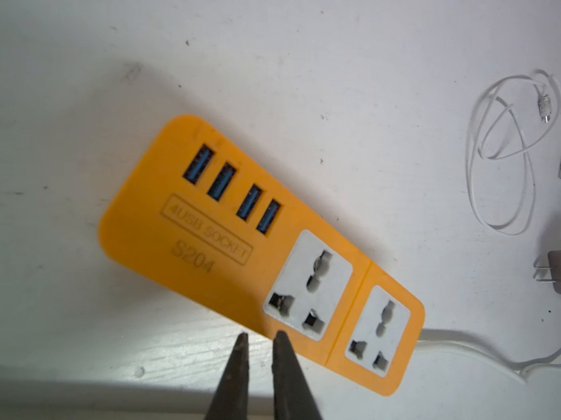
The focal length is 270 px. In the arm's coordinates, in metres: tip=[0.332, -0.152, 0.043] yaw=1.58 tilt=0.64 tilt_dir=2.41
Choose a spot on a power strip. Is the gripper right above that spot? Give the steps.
Power strip: pixel (258, 256)
Spot straight below the gripper: (256, 335)
Offset right in the picture ≈ 0.000 m
Offset up in the picture ≈ 0.029 m
Picture right, in the arm's axes = (cos(yaw), sin(yaw)) = (cos(1.58), sin(1.58)) = (-0.009, 1.000)
Picture up, in the arm's axes = (-sin(yaw), cos(yaw)) = (-1.000, -0.009)
Move = offset right × picture right + offset up × picture up = 0.000 × (-0.009, 1.000) + 0.029 × (-1.000, -0.009) = (-0.029, 0.000) m
Goal = tip + move = (0.332, -0.152) + (-0.029, 0.000) = (0.303, -0.152) m
Length of the move = √((-0.029)² + 0.000²) = 0.029 m
Lined up (within 0.02 m)? 0.029 ≥ 0.02, so no
